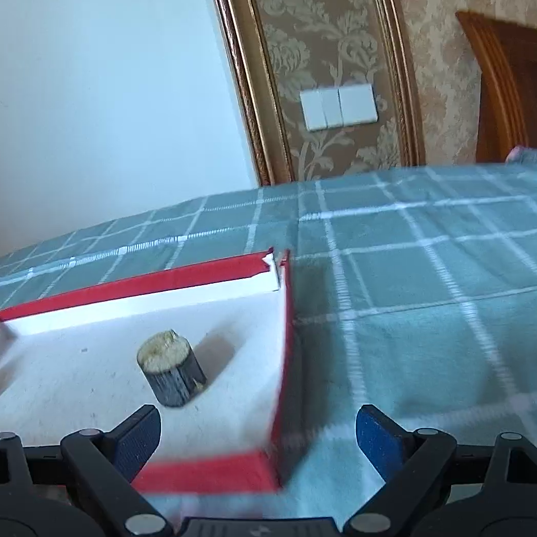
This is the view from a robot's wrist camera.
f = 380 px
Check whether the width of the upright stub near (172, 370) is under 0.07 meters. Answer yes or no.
Yes.
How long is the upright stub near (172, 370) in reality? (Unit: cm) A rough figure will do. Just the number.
5
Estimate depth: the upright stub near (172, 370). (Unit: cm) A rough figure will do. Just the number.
22
